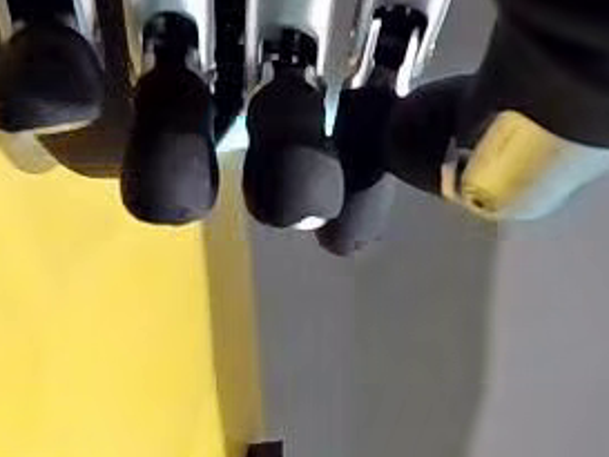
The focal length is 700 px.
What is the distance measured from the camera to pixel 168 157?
0.351ft

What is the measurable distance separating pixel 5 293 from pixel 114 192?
87 mm

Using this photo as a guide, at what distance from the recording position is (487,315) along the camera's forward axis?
0.880m

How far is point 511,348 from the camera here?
2.934 ft

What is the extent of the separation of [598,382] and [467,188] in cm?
88.9

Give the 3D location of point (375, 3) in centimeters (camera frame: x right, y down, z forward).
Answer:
(1.2, -4.0, 12.8)

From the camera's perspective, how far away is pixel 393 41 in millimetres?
126

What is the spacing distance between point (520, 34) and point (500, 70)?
0.034ft

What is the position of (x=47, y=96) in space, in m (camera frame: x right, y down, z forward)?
(-0.039, -0.020, 0.104)

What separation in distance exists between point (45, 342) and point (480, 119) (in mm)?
152

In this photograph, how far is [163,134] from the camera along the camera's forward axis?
108 mm

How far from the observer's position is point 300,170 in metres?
0.110

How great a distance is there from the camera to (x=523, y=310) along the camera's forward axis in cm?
87.5

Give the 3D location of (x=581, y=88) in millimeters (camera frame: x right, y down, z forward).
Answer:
(28, -14, 76)

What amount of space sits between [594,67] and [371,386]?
0.886m

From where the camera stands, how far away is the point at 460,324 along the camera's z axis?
886 millimetres

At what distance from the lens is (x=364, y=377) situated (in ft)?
3.026
